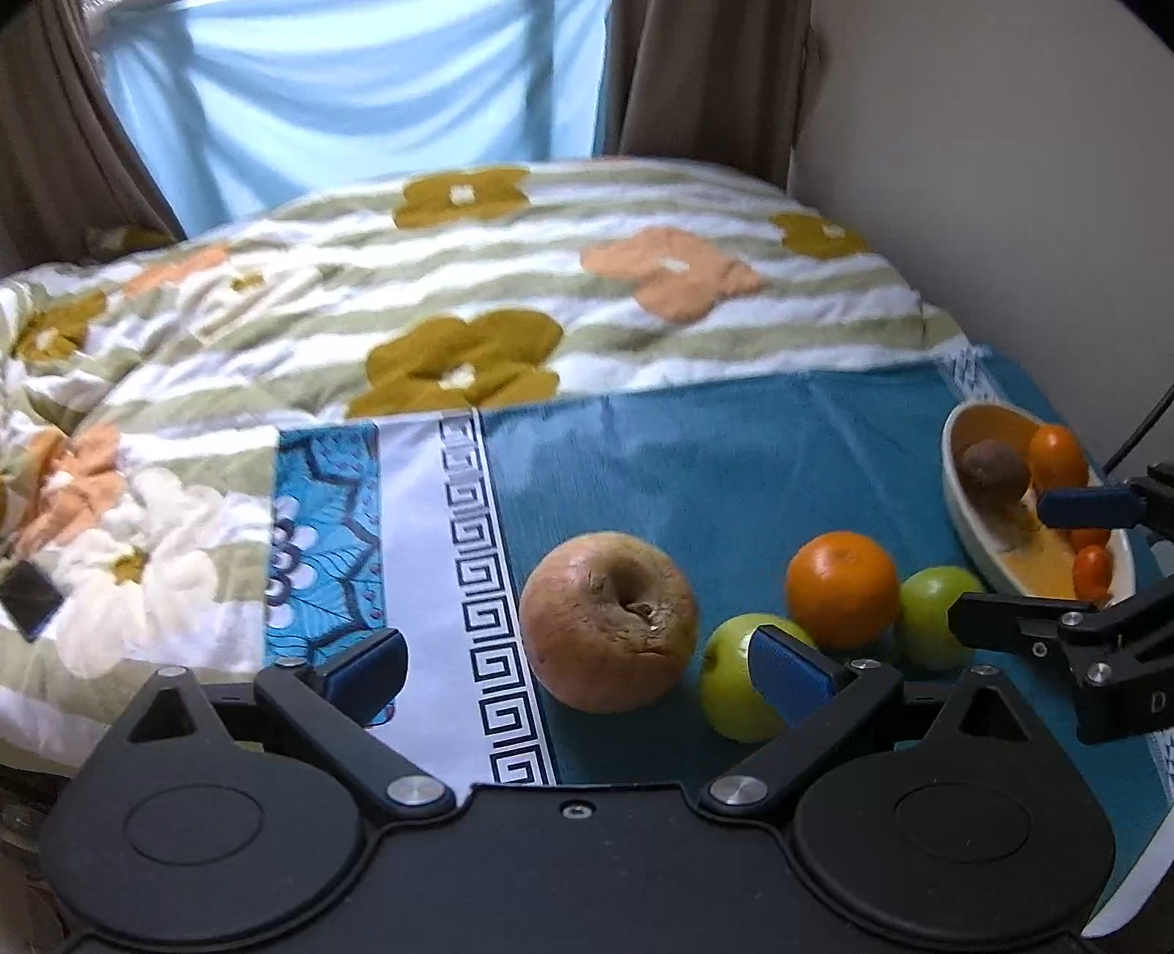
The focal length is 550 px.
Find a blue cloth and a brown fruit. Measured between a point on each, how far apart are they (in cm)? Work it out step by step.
Blue cloth: at (246, 104), depth ~ 90.4 cm
Brown fruit: at (605, 607), depth ~ 19.7 cm
Difference across the image ~ 135.9 cm
Depth difference = 90.4 - 19.7 = 70.7 cm
Straight-line distance = sqrt(difference across the image**2 + depth difference**2) = sqrt(135.9**2 + 70.7**2) = 153.2 cm
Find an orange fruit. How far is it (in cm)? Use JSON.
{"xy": [841, 584], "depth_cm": 22.9}
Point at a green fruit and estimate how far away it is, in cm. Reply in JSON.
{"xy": [927, 641], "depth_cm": 22.1}
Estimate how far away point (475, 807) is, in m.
0.060
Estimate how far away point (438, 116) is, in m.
1.135
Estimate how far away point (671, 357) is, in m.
0.702
